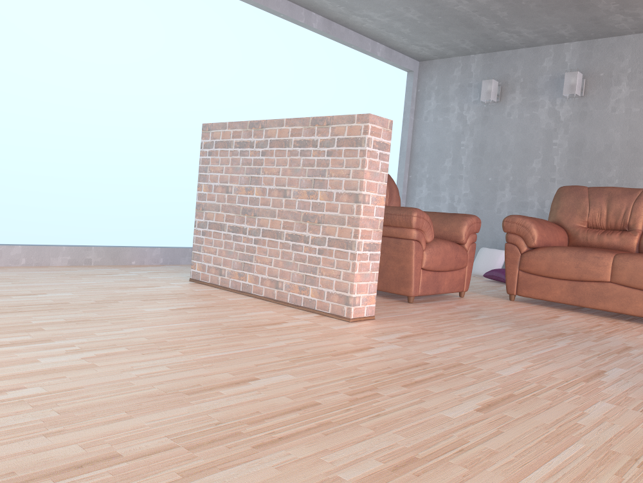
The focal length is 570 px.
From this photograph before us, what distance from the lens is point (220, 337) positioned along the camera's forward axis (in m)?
2.34

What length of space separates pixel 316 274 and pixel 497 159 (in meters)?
3.90

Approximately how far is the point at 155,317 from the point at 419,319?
4.69 ft

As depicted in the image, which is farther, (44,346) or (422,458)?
(44,346)

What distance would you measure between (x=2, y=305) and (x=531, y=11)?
472cm

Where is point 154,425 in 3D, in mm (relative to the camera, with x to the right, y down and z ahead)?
(-403, 443, 1379)

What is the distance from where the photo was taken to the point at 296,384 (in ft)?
5.91

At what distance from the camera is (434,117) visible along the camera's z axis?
6.80 m

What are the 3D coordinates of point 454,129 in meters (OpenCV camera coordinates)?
(1.54, -1.30, 6.62)

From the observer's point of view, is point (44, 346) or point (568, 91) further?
point (568, 91)

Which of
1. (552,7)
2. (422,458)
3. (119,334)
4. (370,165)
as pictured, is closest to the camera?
(422,458)

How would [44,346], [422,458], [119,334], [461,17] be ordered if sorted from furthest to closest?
1. [461,17]
2. [119,334]
3. [44,346]
4. [422,458]

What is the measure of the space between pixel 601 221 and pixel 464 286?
132 cm

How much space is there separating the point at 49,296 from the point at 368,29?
4.35m

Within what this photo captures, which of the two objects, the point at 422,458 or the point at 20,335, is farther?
the point at 20,335

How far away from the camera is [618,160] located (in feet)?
17.8

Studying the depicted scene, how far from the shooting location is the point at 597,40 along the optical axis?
558 cm

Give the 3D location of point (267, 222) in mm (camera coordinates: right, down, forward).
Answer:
(-319, -111, 3344)

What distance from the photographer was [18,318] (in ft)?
7.69

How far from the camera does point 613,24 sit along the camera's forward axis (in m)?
5.16

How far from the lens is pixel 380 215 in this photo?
3.00m

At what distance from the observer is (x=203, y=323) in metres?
2.56

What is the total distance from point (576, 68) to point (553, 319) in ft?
10.7
